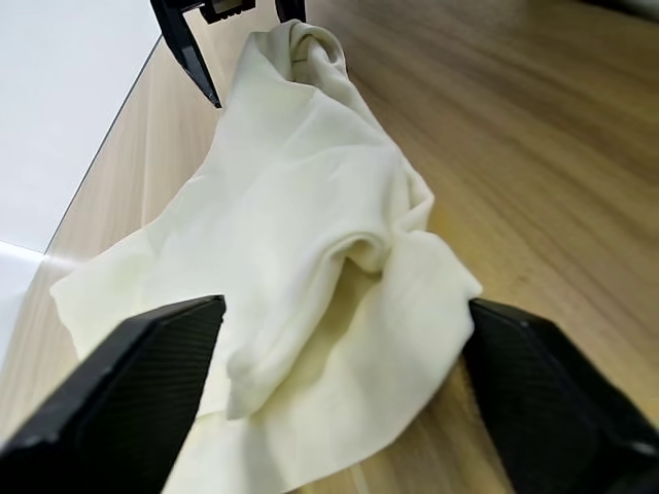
Could you figure out which of the point at (495, 437) and the point at (282, 443) is farther away? Answer in a sentence.
Between the point at (495, 437) and the point at (282, 443), the greater distance from the camera belongs to the point at (282, 443).

What's the depth to the point at (197, 376)? Answer in a sentence.
The camera is separated from the point at (197, 376) by 82 mm.

What distance is the point at (179, 401) from the camera at? Answer in a sentence.
Relative to the camera, the point at (179, 401) sits at a depth of 74 mm.

Report the depth value at the point at (489, 339). Answer in a sentence.
By my estimate, the point at (489, 339) is 75 mm from the camera.

From the point at (514, 313), how far is the point at (197, 376)? Answer in a sentence.
The real-world distance between the point at (514, 313) and the point at (197, 376) is approximately 81 mm.

If I drew a straight line from the point at (179, 401) to the point at (490, 317), how long would it be? Answer in a sentence.
The distance separating the point at (179, 401) and the point at (490, 317) is roughly 77 mm.

How far apart are the point at (282, 443) and the point at (495, 437) in real space, point to point? Answer in a sentence.
The distance from the point at (282, 443) to the point at (495, 437) is 68 mm.

